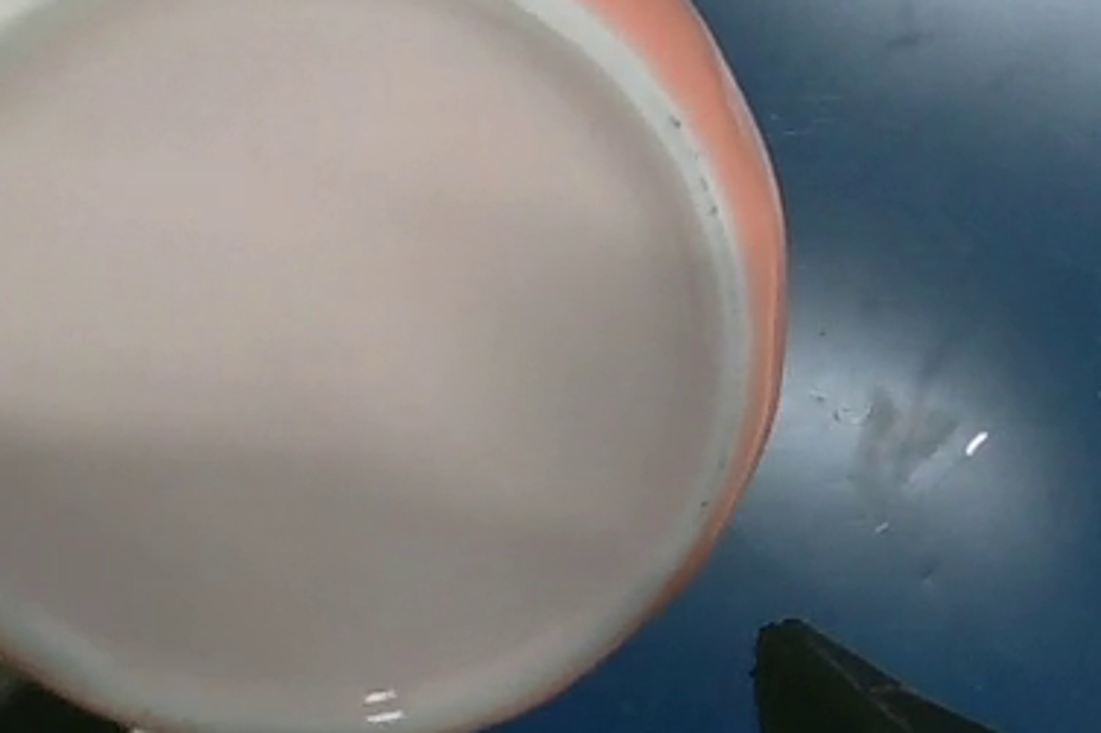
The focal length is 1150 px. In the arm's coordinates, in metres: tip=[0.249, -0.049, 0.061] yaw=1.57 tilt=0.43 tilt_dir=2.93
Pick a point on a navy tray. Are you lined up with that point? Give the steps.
Navy tray: pixel (1073, 56)
Where the gripper would land: (421, 481)
Offset right in the picture ≈ 0.099 m
Offset up in the picture ≈ 0.067 m
Picture right, in the arm's axes = (cos(yaw), sin(yaw)) = (cos(1.57), sin(1.57)) = (0.001, 1.000)
Picture up, in the arm's axes = (-sin(yaw), cos(yaw)) = (-1.000, 0.001)
Move = offset right · picture right + offset up · picture up = 0.099 · (0.001, 1.000) + 0.067 · (-1.000, 0.001) = (-0.067, 0.099) m
New position = tip + move = (0.249, -0.049) + (-0.067, 0.099) = (0.182, 0.050) m
Distance to move = √((-0.067)² + 0.099²) = 0.120 m
Lined up (within 0.02 m)? 0.120 ≥ 0.02, so no
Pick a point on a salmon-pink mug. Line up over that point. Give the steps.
Salmon-pink mug: pixel (293, 217)
Where the gripper would land: (421, 481)
Offset right in the picture ≈ -0.011 m
Offset up in the picture ≈ 0.064 m
Picture right, in the arm's axes = (cos(yaw), sin(yaw)) = (cos(1.57), sin(1.57)) = (0.001, 1.000)
Picture up, in the arm's axes = (-sin(yaw), cos(yaw)) = (-1.000, 0.001)
Move = offset right · picture right + offset up · picture up = -0.011 · (0.001, 1.000) + 0.064 · (-1.000, 0.001) = (-0.064, -0.011) m
New position = tip + move = (0.249, -0.049) + (-0.064, -0.011) = (0.185, -0.060) m
Distance to move = √((-0.064)² + (-0.011)²) = 0.065 m
Lined up before moving (within 0.02 m)? 0.065 ≥ 0.02, so no
